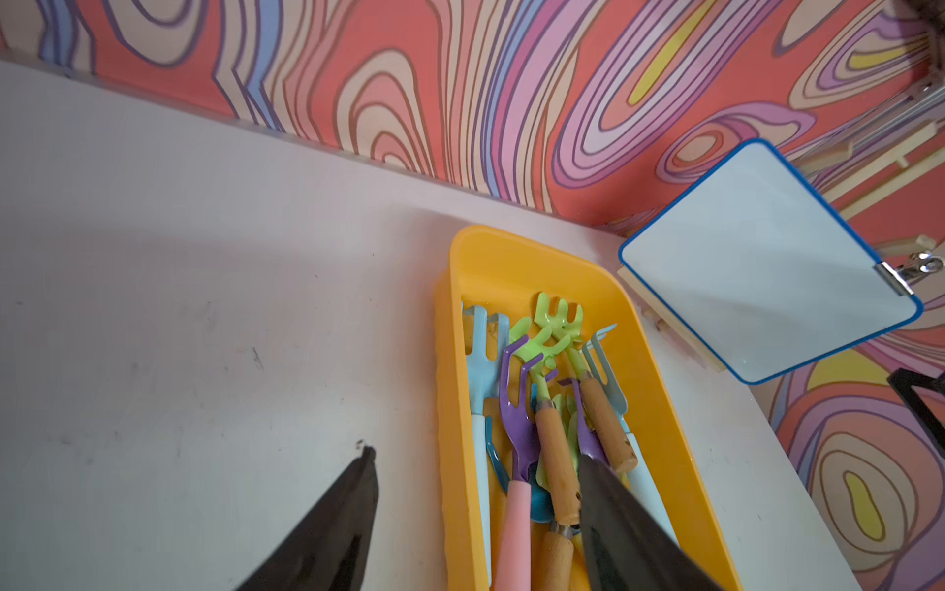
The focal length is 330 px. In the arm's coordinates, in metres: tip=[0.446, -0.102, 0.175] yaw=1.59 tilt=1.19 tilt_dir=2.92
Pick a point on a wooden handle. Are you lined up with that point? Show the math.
Wooden handle: at (560, 466)
Where the gripper would land if lowered vertically: (338, 521)
Gap right in the image ≈ 0.152 m
Gap up in the image ≈ 0.038 m
Image right, in the arm's axes = (cos(yaw), sin(yaw)) = (cos(1.59), sin(1.59)) = (-0.019, 1.000)
Image up, in the arm's axes = (-sin(yaw), cos(yaw)) = (-1.000, -0.019)
Move = gap right × image right + gap up × image up = 0.152 × (-0.019, 1.000) + 0.038 × (-1.000, -0.019) = (-0.041, 0.151) m
Target = tip + move = (0.446, -0.102) + (-0.041, 0.151) = (0.405, 0.049) m
Length of the move = √((-0.041)² + 0.151²) = 0.156 m
Lined up (within 0.02 m)? 0.156 ≥ 0.02, so no
